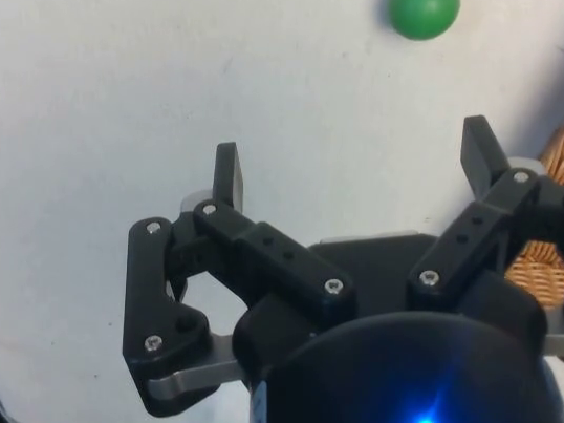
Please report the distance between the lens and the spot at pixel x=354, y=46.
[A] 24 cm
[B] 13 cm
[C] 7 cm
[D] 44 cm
D
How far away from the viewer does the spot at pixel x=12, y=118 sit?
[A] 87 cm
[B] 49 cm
B
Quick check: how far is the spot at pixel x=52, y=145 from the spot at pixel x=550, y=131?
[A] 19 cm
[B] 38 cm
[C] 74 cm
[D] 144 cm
B
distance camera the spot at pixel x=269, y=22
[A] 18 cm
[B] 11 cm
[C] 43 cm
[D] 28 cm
C
